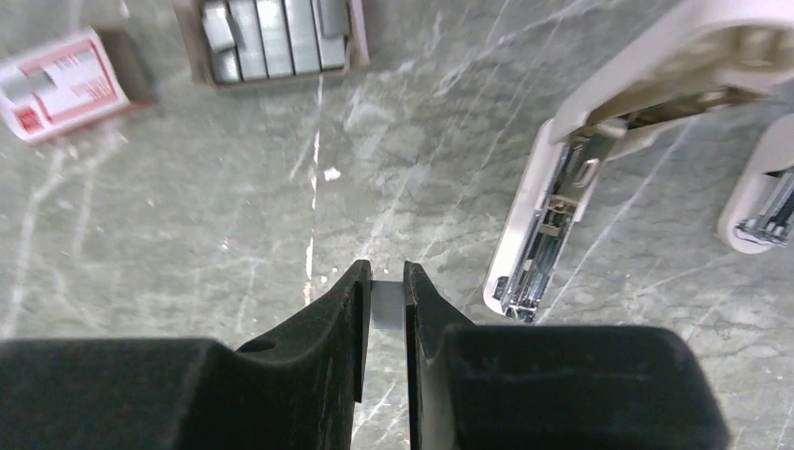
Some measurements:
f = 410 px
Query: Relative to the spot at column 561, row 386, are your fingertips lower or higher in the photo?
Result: higher
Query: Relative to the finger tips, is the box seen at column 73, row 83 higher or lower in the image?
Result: higher
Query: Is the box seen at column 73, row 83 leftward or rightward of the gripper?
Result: left
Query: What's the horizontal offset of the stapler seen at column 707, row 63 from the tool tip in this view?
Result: right by 7.8 centimeters
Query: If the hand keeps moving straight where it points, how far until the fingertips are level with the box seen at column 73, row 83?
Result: around 9.4 centimeters
